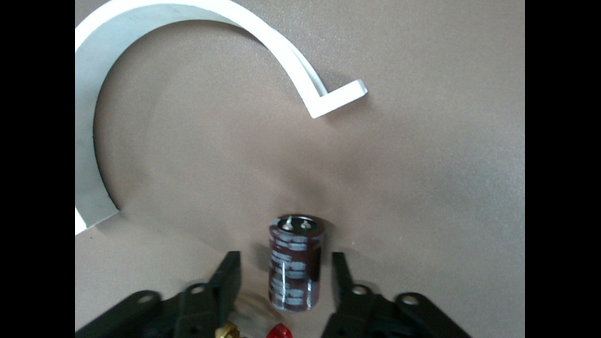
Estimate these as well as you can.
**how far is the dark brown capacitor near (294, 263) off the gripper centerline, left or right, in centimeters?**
0.6 to the right

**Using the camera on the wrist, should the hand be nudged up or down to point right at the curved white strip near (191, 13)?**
up

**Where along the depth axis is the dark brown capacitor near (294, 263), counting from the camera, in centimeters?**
14.1

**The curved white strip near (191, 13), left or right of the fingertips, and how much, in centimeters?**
4.4 to the left

